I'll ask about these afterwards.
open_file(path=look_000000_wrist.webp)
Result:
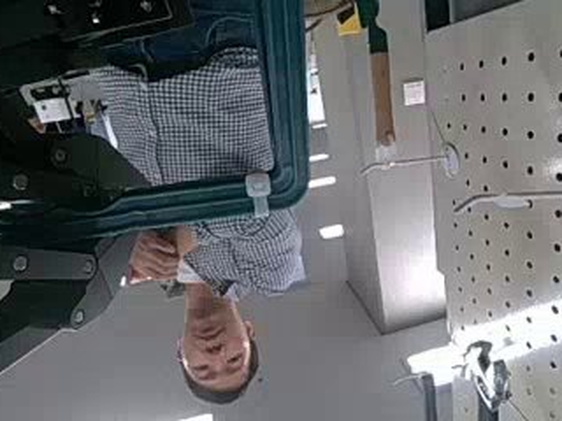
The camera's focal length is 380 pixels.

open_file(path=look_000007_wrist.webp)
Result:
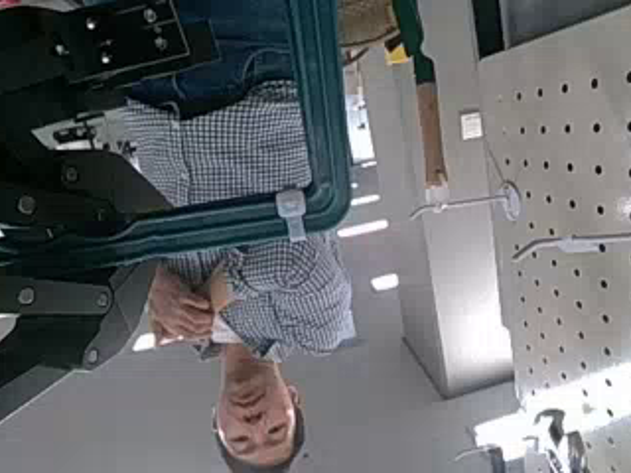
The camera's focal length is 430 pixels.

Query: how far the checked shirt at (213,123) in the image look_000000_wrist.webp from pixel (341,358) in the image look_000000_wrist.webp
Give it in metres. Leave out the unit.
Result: 2.14
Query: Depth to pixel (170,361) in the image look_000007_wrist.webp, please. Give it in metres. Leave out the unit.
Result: 3.36
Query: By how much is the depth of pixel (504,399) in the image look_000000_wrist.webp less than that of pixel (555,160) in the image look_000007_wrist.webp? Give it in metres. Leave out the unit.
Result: 0.06
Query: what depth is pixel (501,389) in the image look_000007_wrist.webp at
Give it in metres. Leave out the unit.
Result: 2.46
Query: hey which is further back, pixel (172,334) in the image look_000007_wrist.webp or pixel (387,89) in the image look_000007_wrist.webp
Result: pixel (387,89) in the image look_000007_wrist.webp
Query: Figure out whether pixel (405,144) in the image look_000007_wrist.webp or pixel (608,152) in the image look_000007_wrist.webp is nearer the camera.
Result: pixel (608,152) in the image look_000007_wrist.webp
